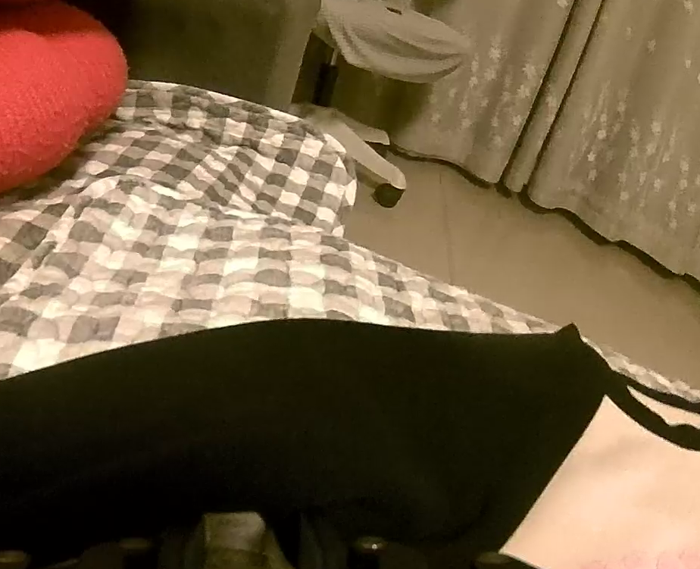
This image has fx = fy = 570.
pixel (441, 31) camera depth	1.2 m
pixel (375, 139) camera depth	1.6 m
pixel (601, 117) camera depth	1.6 m
